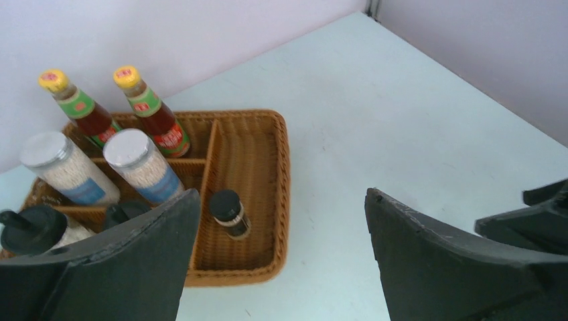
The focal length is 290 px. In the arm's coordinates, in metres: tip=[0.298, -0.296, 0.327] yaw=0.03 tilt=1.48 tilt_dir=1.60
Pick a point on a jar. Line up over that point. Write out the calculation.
Jar: at (52, 156)
Where the gripper would land: (289, 298)
Offset right in the picture ≈ -0.297 m
Offset up in the picture ≈ 0.141 m
Picture right, in the arm's axes = (cos(yaw), sin(yaw)) = (cos(0.03), sin(0.03)) = (1.000, 0.030)
Picture up, in the arm's axes = (-sin(yaw), cos(yaw)) = (-0.030, 1.000)
Move = offset right × picture right + offset up × picture up = -0.297 × (1.000, 0.030) + 0.141 × (-0.030, 1.000) = (-0.301, 0.132) m
Goal = tip + move = (0.298, -0.296) + (-0.301, 0.132) = (-0.003, -0.164) m
Length of the move = √((-0.301)² + 0.132²) = 0.329 m
Already lined up (within 0.02 m)? 0.329 ≥ 0.02, so no
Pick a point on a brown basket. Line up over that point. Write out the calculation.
Brown basket: at (237, 160)
Where the gripper would land: (289, 298)
Offset right in the picture ≈ -0.092 m
Offset up in the picture ≈ 0.231 m
Picture right, in the arm's axes = (cos(yaw), sin(yaw)) = (cos(0.03), sin(0.03)) = (1.000, 0.030)
Picture up, in the arm's axes = (-sin(yaw), cos(yaw)) = (-0.030, 1.000)
Move = offset right × picture right + offset up × picture up = -0.092 × (1.000, 0.030) + 0.231 × (-0.030, 1.000) = (-0.099, 0.228) m
Goal = tip + move = (0.298, -0.296) + (-0.099, 0.228) = (0.199, -0.068) m
Length of the move = √((-0.099)² + 0.228²) = 0.249 m
Already lined up (within 0.02 m)? 0.249 ≥ 0.02, so no
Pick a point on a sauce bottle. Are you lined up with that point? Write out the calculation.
Sauce bottle: at (157, 117)
Where the gripper would land: (289, 298)
Offset right in the picture ≈ -0.195 m
Offset up in the picture ≈ 0.231 m
Picture right, in the arm's axes = (cos(yaw), sin(yaw)) = (cos(0.03), sin(0.03)) = (1.000, 0.030)
Picture up, in the arm's axes = (-sin(yaw), cos(yaw)) = (-0.030, 1.000)
Move = offset right × picture right + offset up × picture up = -0.195 × (1.000, 0.030) + 0.231 × (-0.030, 1.000) = (-0.202, 0.225) m
Goal = tip + move = (0.298, -0.296) + (-0.202, 0.225) = (0.096, -0.071) m
Length of the move = √((-0.202)² + 0.225²) = 0.302 m
Lined up (within 0.02 m)? 0.302 ≥ 0.02, so no
